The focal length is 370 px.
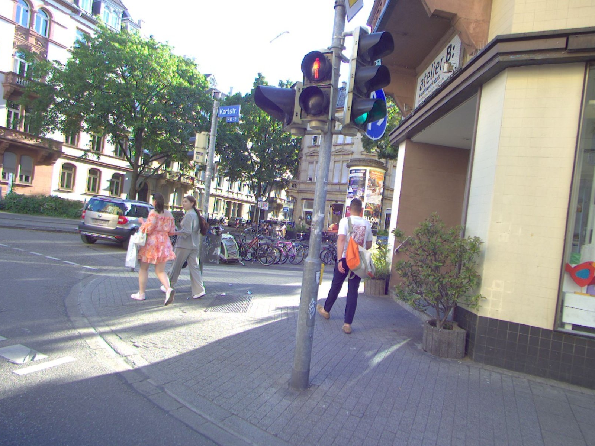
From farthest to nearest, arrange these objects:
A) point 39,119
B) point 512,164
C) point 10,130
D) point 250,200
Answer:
point 250,200 > point 10,130 > point 39,119 > point 512,164

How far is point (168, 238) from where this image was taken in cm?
600

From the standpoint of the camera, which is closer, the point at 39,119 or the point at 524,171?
the point at 524,171

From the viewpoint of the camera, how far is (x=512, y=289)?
3.89 metres

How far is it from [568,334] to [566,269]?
645 millimetres

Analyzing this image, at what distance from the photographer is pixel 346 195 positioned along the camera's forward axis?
34.1 meters

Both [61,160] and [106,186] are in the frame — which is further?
[106,186]

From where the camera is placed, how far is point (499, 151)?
4013mm

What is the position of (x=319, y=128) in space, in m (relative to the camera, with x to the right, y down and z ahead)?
(0.19, -0.77, 3.13)

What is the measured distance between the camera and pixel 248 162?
113ft

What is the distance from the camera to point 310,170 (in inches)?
1488

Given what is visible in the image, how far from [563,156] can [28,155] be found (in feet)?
122

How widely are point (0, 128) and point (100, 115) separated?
36.6ft

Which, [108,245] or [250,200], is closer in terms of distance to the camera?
[108,245]

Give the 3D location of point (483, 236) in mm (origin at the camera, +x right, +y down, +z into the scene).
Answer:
(2162, 152, 4124)

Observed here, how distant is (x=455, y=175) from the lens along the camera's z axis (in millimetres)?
7433

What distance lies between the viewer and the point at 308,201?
3763cm

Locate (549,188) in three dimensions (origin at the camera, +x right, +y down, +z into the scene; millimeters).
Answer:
(2692, -352, 3768)

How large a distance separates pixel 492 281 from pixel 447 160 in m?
4.06

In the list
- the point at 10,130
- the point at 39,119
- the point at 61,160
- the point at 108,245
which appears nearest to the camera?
the point at 108,245

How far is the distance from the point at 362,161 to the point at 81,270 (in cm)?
974

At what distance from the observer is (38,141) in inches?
1215

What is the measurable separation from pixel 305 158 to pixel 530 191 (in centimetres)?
3488
